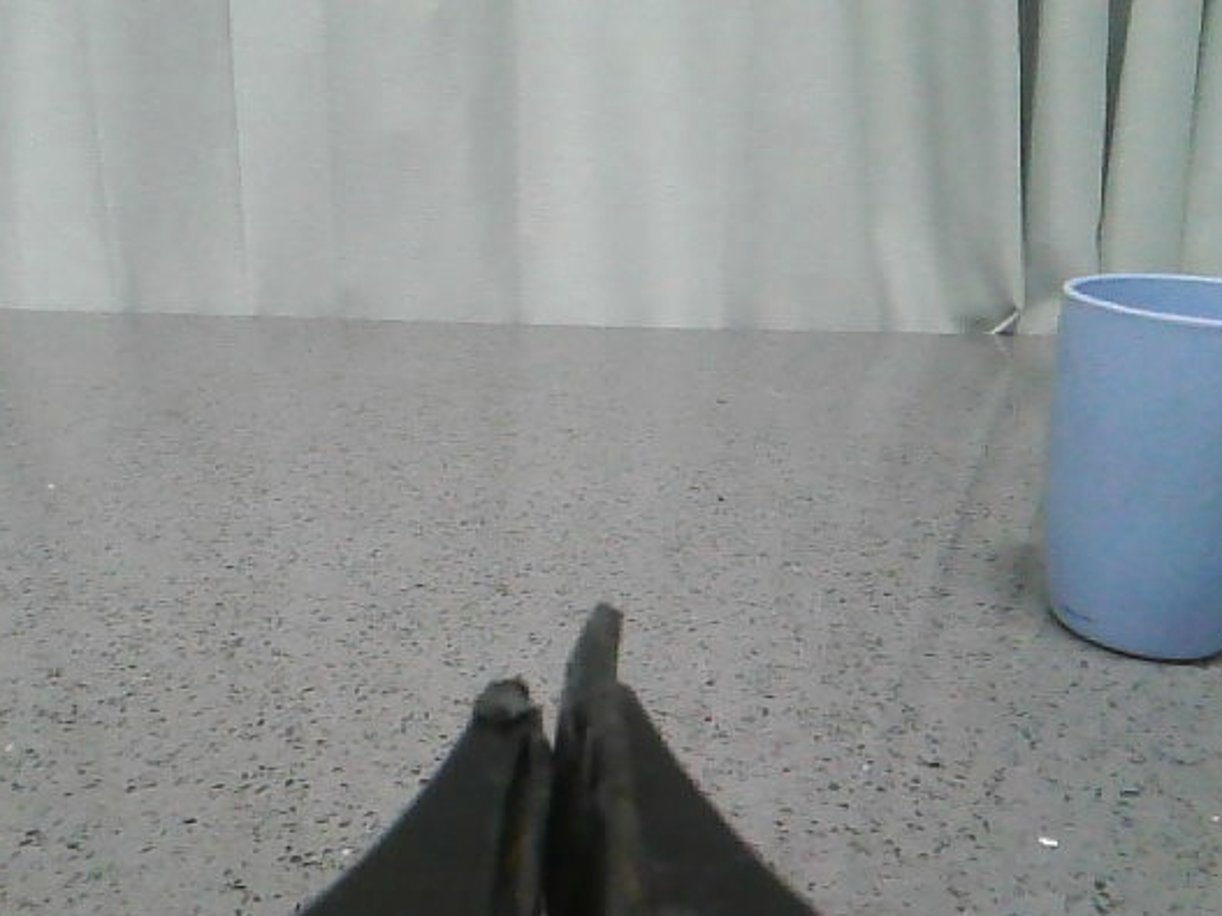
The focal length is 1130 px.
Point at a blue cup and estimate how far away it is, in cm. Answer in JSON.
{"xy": [1179, 439], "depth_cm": 31.4}
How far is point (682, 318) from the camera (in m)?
0.788
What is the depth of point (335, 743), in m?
0.296
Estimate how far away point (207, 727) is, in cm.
30.2
